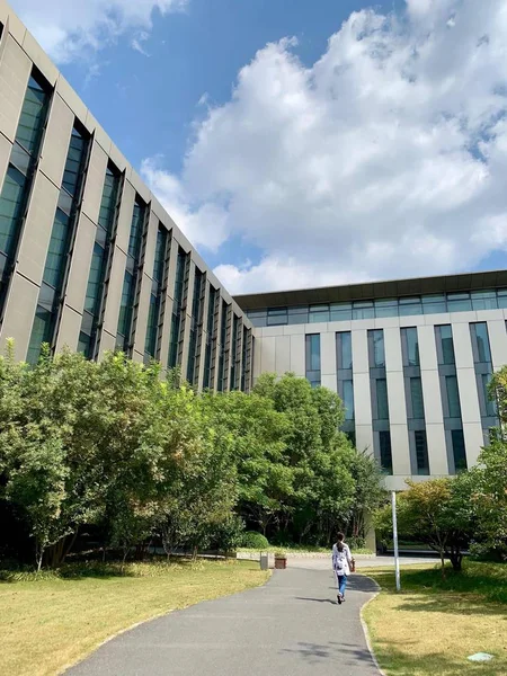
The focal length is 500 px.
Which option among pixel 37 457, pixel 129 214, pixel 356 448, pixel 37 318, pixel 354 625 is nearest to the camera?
pixel 354 625

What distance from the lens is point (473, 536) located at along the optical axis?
1838 centimetres

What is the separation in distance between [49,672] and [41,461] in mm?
7503

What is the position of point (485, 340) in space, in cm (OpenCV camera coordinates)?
(1751, 21, 3819)

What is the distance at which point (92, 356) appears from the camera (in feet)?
69.5

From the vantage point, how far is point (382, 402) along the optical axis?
38.8 m

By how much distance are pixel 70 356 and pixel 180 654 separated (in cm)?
1032

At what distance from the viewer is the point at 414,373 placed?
38594 millimetres

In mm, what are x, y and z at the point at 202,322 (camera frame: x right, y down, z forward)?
(-3316, -984, 32656)

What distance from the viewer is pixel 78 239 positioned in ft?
66.5

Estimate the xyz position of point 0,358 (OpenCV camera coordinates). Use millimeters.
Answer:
(-6900, 569, 13773)

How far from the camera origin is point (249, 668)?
6.33 m

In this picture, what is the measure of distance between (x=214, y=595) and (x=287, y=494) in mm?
16072

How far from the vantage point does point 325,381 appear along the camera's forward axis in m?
40.2

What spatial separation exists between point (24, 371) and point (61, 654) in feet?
32.2

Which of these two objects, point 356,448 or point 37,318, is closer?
point 37,318

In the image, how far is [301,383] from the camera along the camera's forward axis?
1312 inches

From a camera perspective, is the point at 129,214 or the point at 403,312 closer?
the point at 129,214

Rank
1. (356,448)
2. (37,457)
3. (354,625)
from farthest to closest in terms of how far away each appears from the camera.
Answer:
(356,448) → (37,457) → (354,625)

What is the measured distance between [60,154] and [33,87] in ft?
8.17

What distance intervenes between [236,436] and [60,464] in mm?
12865

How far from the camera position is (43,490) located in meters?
13.2

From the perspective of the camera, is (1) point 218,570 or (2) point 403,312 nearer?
(1) point 218,570
